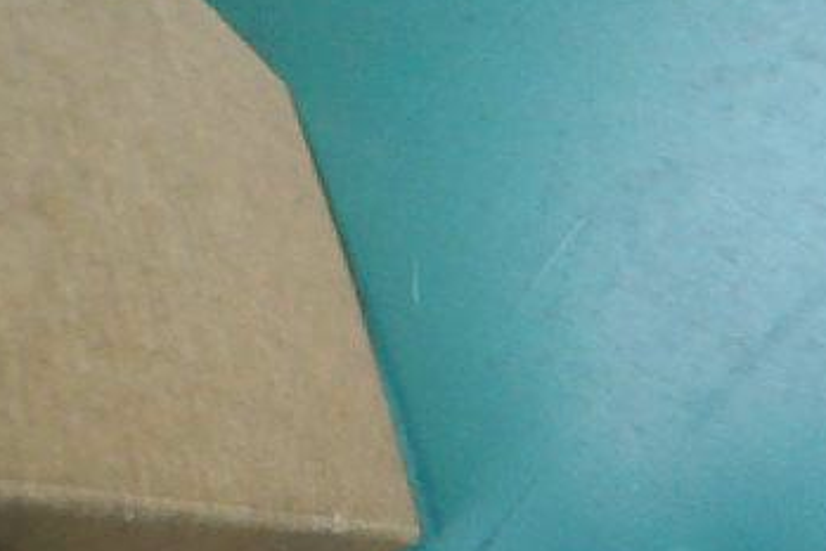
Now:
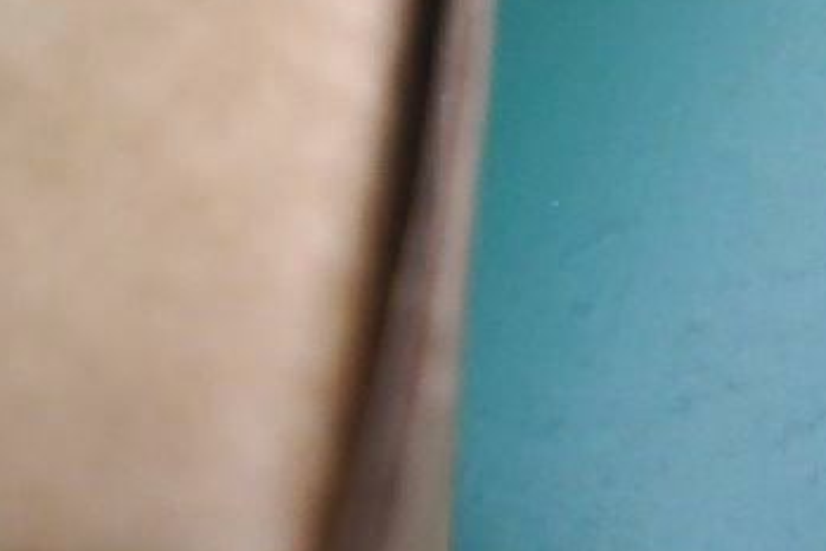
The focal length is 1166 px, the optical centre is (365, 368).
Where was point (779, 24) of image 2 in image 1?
out of view
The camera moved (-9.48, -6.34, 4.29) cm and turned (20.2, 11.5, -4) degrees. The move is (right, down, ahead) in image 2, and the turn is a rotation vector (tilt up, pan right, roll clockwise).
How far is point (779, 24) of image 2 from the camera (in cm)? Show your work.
In image 1: out of view, so can't triangulate
Estimated depth ~ 27.6 cm
